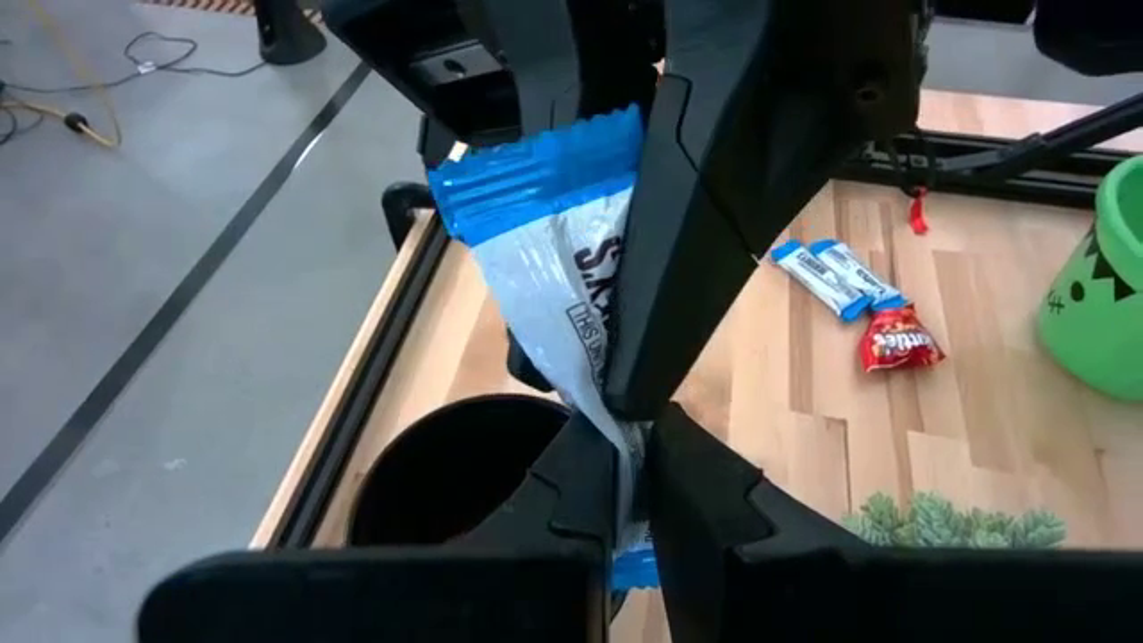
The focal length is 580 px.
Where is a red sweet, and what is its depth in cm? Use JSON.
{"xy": [897, 334], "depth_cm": 45.1}
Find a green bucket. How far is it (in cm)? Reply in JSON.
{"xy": [1092, 293], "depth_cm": 40.0}
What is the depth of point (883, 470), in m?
0.414
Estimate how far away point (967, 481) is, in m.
0.408
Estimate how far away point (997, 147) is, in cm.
57.7
